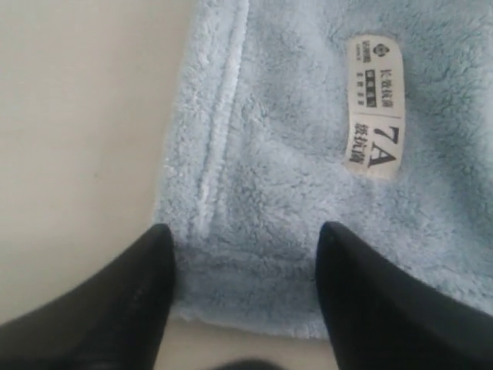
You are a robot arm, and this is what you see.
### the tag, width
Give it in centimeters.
2.1

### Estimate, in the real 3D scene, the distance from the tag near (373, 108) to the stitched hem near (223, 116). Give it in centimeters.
5.6

